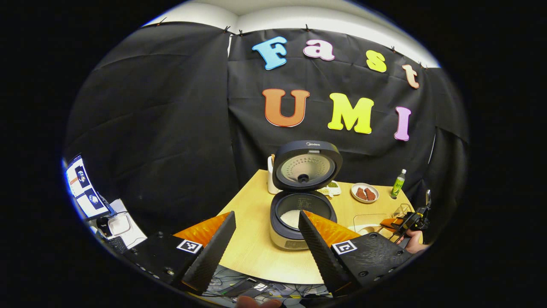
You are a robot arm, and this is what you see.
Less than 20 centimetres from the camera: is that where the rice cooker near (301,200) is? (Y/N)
N
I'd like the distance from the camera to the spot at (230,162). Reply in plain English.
It's about 103.2 centimetres away.
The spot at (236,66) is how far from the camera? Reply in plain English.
76.5 centimetres from the camera.
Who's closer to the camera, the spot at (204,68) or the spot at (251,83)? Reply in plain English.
The nearer one is the spot at (204,68).
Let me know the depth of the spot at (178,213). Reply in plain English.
67.7 centimetres, roughly.
